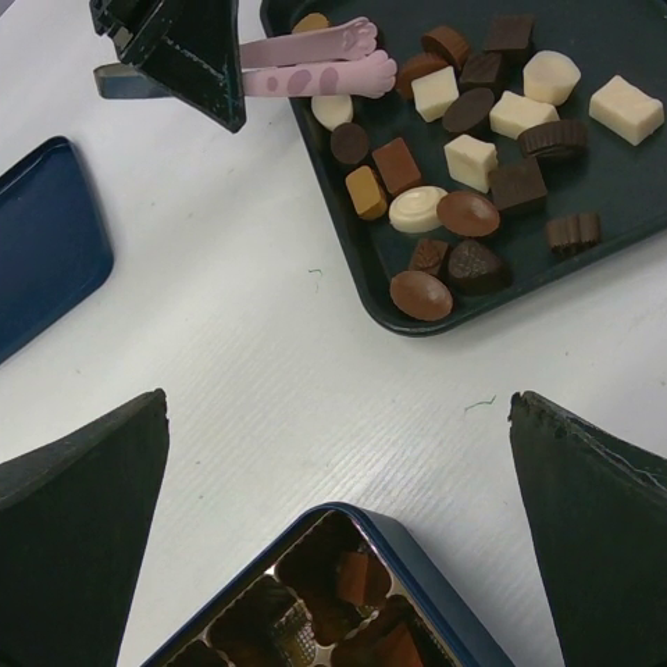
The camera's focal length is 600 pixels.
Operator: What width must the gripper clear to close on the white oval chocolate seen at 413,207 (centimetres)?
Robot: 2.6
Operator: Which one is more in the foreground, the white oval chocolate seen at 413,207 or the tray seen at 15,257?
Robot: white oval chocolate
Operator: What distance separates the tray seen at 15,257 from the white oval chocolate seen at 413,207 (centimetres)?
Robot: 35.9
